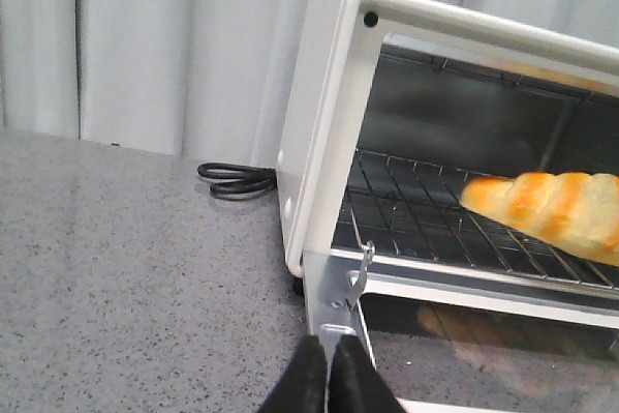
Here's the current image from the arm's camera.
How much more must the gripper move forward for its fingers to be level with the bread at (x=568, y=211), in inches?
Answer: 8.2
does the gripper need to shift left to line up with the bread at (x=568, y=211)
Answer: No.
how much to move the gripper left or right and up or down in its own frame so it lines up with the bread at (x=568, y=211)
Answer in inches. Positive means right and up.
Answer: [6.1, -1.3]
